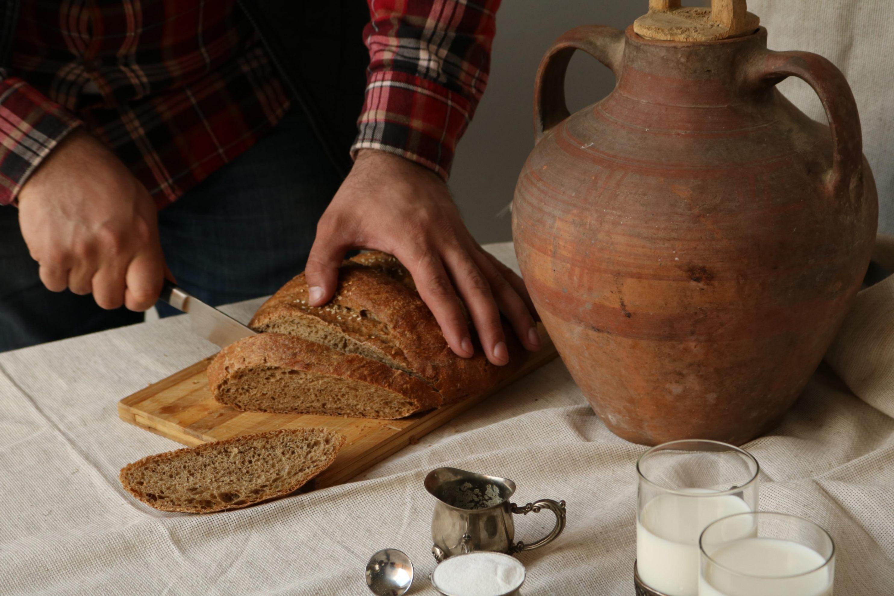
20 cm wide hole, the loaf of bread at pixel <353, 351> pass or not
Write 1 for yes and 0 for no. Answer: 1
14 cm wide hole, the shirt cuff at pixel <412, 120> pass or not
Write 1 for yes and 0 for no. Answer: 1
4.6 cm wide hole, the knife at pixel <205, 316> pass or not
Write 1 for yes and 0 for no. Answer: 1
